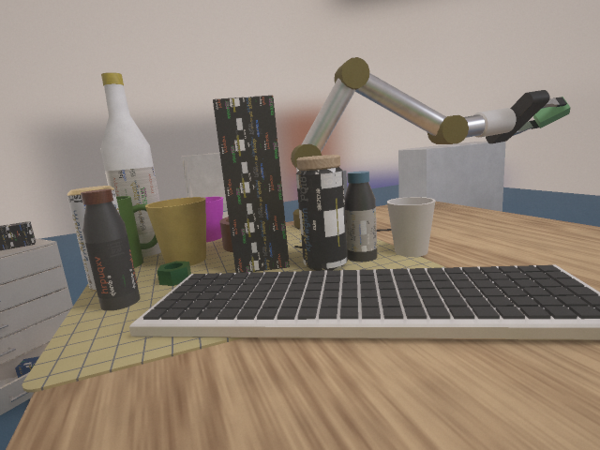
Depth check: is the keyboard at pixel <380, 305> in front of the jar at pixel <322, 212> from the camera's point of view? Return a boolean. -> True
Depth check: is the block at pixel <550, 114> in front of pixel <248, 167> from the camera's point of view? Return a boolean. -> False
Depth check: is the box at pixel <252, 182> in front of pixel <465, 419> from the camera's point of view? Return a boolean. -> False
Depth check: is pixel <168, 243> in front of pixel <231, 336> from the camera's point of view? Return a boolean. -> False
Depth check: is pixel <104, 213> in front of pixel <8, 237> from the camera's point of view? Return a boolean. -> True
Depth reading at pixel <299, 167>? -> Somewhere near 43.7 cm.
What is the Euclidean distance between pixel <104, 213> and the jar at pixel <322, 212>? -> Close to 24.8 cm.
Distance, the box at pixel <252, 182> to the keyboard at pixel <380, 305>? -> Roughly 22.8 cm.
